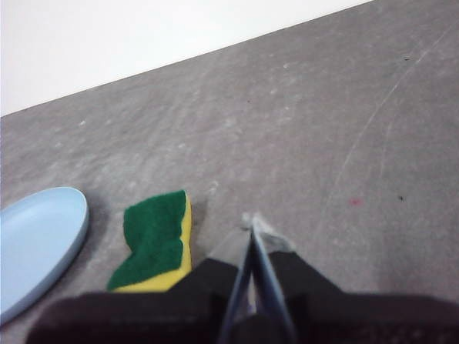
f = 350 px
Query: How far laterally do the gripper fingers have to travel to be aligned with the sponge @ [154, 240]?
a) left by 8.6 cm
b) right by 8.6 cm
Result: a)
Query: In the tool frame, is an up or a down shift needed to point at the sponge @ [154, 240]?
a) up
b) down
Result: b)
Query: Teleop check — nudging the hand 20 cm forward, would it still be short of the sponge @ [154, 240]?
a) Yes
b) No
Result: b)
